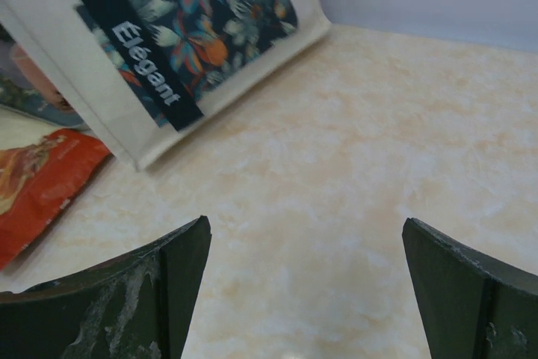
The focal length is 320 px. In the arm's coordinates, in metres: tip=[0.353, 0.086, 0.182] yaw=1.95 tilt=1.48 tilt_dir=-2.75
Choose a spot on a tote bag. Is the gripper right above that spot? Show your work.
Tote bag: pixel (226, 40)
Where the gripper would land: (333, 314)
Error right in the picture ≈ -0.113 m
Error up in the picture ≈ 0.287 m
Picture right, in the arm's axes = (cos(yaw), sin(yaw)) = (cos(1.95), sin(1.95)) = (-0.370, 0.929)
Picture up, in the arm's axes = (-sin(yaw), cos(yaw)) = (-0.929, -0.370)
Move = error right × picture right + error up × picture up = -0.113 × (-0.370, 0.929) + 0.287 × (-0.929, -0.370) = (-0.225, -0.211) m
Goal = tip + move = (0.353, 0.086) + (-0.225, -0.211) = (0.128, -0.125) m
Distance to move = √((-0.225)² + (-0.211)²) = 0.308 m
Lined up (within 0.02 m)? 0.308 ≥ 0.02, so no
